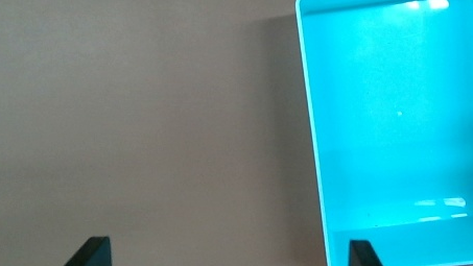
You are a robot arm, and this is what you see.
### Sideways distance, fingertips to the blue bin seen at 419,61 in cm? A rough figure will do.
22 centimeters to the right.

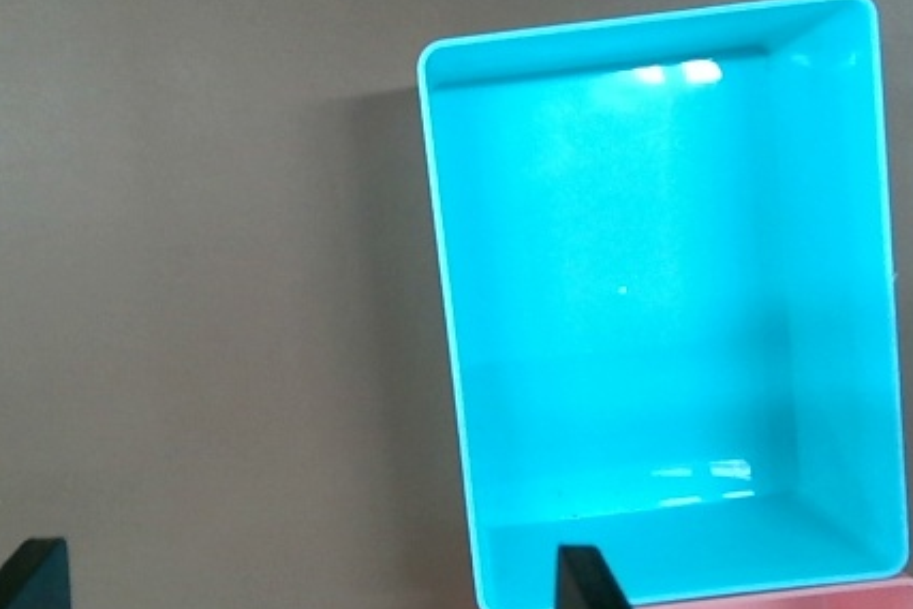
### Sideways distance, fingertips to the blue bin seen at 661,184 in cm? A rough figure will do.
20 centimeters to the right.

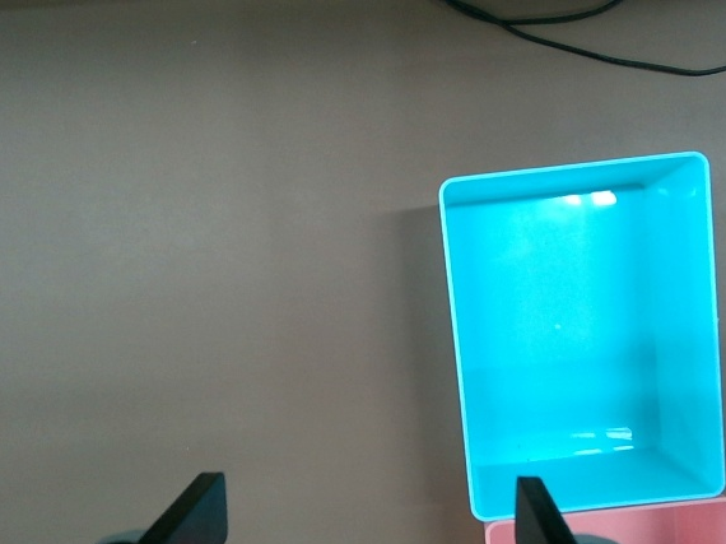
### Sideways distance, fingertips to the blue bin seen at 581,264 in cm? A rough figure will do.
20 centimeters to the right.

